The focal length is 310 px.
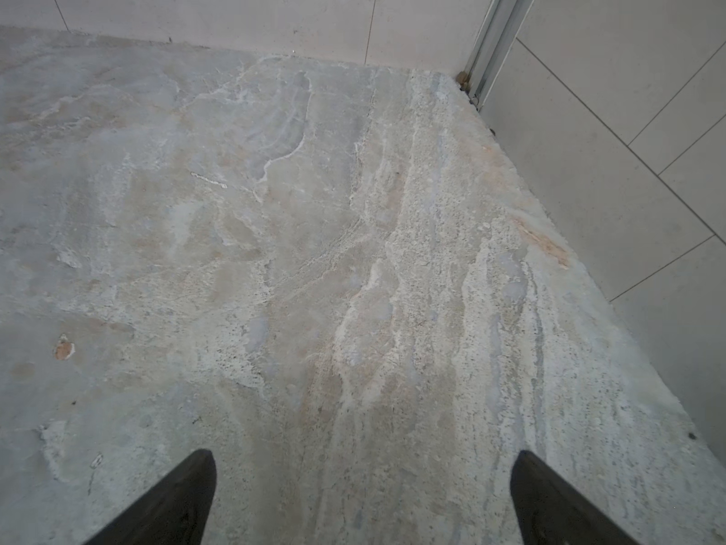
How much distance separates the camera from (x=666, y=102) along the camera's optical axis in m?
0.241

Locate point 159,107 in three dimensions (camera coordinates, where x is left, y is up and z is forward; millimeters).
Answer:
(176, 133, 271)

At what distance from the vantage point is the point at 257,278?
0.628ft

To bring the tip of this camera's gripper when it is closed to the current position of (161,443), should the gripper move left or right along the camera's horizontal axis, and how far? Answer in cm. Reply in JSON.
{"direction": "left", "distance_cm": 8.7}

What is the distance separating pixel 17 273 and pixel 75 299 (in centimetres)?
3.8

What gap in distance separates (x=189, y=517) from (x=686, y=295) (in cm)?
31.1

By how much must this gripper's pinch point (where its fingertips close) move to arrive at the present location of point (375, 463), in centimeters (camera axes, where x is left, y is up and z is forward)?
(-0.9, -2.8, 4.9)

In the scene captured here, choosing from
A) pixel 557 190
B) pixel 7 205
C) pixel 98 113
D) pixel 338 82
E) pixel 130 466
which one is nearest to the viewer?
pixel 130 466

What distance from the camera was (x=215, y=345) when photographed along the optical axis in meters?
0.164

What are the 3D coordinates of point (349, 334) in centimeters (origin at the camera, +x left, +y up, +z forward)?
(0.8, -3.5, 17.9)

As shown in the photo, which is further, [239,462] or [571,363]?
[571,363]

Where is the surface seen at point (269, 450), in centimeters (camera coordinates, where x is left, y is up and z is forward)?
(4.3, -7.7, 13.5)

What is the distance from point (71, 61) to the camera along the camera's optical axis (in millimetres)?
288

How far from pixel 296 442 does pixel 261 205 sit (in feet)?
0.509

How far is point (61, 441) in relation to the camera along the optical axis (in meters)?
0.124

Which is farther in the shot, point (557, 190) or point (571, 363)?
point (557, 190)

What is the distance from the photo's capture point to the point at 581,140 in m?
0.292

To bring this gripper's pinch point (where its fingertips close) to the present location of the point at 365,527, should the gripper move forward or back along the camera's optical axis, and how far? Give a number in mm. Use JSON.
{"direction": "forward", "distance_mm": 34}

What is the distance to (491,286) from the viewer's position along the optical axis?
0.724 feet

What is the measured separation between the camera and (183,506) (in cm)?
6.9

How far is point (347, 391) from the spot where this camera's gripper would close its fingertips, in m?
0.067

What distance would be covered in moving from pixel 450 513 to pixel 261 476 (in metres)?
0.087

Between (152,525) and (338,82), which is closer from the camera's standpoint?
(152,525)

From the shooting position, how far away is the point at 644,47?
25.7cm

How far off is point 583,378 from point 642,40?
25.6 centimetres

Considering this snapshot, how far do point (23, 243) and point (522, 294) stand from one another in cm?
32.0

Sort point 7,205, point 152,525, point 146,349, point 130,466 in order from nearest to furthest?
point 152,525
point 130,466
point 146,349
point 7,205
